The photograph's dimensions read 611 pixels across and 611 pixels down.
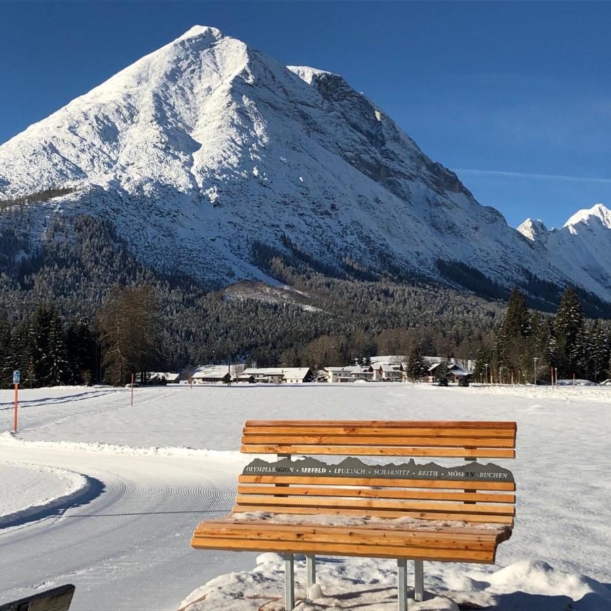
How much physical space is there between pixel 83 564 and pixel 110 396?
35.5 metres

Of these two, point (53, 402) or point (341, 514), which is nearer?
point (341, 514)

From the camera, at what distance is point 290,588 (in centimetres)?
480

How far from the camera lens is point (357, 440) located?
558 centimetres

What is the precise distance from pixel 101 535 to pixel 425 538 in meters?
5.11

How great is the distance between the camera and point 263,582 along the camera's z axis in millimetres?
5488

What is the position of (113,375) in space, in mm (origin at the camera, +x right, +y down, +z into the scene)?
(-16226, 5887, 58281)

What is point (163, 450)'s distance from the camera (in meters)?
16.3

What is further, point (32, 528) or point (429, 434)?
point (32, 528)

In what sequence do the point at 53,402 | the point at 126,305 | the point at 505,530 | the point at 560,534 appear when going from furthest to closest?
the point at 126,305, the point at 53,402, the point at 560,534, the point at 505,530

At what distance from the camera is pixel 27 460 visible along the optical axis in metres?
15.4

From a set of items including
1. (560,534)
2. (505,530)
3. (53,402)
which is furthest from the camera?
(53,402)

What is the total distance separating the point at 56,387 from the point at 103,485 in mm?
42104

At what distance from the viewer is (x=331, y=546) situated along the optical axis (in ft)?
14.6

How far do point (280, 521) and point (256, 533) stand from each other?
0.43m

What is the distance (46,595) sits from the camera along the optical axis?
10.1 feet

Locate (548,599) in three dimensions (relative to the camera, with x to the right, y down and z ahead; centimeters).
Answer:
(179, 217, 509)

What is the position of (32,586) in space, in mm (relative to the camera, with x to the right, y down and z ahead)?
(-2363, 2433, 5957)

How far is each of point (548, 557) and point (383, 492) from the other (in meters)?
2.53

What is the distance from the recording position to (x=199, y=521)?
8.82 m

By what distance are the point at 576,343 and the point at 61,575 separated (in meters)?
69.8

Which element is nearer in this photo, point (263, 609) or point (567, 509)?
point (263, 609)

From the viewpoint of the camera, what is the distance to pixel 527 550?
698 centimetres
